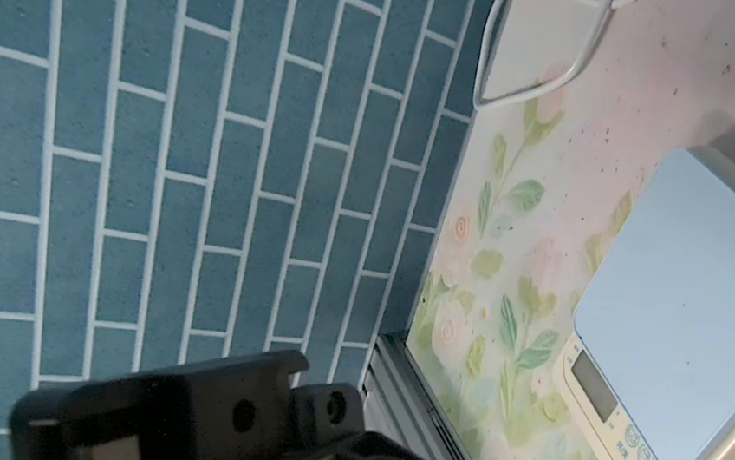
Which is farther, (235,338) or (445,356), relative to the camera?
(235,338)

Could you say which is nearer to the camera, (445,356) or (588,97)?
(588,97)

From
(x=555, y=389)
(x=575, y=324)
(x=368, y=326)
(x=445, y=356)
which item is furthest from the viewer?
(x=368, y=326)

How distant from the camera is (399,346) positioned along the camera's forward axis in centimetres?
70.3

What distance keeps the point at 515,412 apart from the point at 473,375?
0.074m

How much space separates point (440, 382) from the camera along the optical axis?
0.570m

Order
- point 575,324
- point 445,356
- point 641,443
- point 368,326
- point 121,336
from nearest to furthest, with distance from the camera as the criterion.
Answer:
point 641,443 → point 575,324 → point 445,356 → point 121,336 → point 368,326

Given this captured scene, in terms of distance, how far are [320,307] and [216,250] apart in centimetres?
12.8

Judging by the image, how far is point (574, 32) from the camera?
0.459m

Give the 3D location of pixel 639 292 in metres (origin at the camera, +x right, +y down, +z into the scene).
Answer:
(0.153, 0.032, 0.306)

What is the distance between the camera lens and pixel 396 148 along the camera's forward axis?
2.147ft

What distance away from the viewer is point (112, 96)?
573 millimetres

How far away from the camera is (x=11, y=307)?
610mm

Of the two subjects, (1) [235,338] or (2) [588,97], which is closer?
(2) [588,97]

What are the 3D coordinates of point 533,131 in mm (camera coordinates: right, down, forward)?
(141, -76, 488)

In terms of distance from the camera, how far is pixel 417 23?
0.615 meters

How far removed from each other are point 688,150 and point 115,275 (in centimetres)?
52.8

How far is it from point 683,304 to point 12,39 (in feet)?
1.714

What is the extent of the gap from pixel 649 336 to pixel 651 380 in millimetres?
23

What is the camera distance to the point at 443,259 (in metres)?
0.603

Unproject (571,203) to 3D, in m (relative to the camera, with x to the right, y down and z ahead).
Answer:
(0.154, -0.019, 0.426)

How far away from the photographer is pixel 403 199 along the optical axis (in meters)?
0.677

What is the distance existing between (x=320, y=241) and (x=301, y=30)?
196mm
